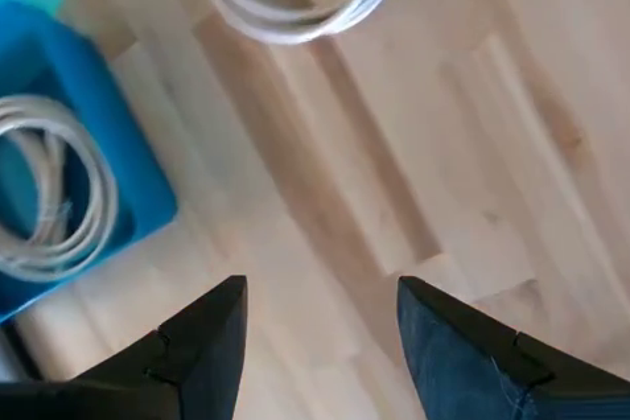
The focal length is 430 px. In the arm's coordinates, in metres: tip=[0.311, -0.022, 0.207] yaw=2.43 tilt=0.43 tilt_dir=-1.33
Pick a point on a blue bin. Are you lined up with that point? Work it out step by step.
Blue bin: at (21, 57)
Spot straight below the gripper: (409, 226)
Error right in the image ≈ -0.297 m
Error up in the image ≈ 0.133 m
Image right, in the arm's axes = (cos(yaw), sin(yaw)) = (cos(2.43), sin(2.43)) = (-0.757, 0.653)
Image up, in the arm's axes = (-sin(yaw), cos(yaw)) = (-0.653, -0.757)
Move = error right × image right + error up × image up = -0.297 × (-0.757, 0.653) + 0.133 × (-0.653, -0.757) = (0.138, -0.295) m
Goal = tip + move = (0.311, -0.022) + (0.138, -0.295) = (0.449, -0.317) m
Distance to move = √(0.138² + (-0.295)²) = 0.326 m
Lined up (within 0.02 m)? 0.326 ≥ 0.02, so no
